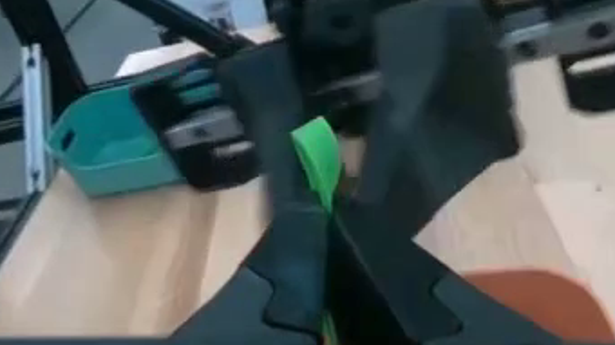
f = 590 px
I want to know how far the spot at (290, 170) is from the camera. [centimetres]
About 16.3 cm

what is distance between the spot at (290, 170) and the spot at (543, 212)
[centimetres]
About 28.2 cm

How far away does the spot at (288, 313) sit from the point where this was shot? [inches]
About 2.5 in

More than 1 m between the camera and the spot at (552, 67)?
No

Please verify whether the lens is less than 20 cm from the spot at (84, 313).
No

